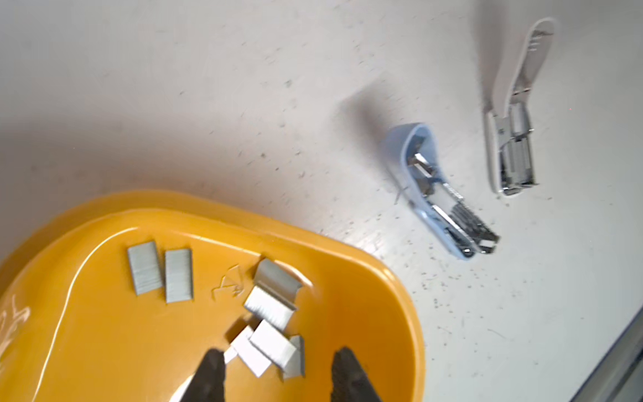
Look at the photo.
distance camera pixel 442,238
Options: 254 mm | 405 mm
254 mm
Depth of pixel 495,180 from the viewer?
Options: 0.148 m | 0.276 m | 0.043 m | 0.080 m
0.276 m
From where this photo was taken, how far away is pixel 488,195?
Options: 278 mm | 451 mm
278 mm
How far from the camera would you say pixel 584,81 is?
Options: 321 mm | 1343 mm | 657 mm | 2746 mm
321 mm
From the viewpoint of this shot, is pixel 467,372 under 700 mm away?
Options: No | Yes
Yes
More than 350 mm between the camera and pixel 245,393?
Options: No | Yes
No
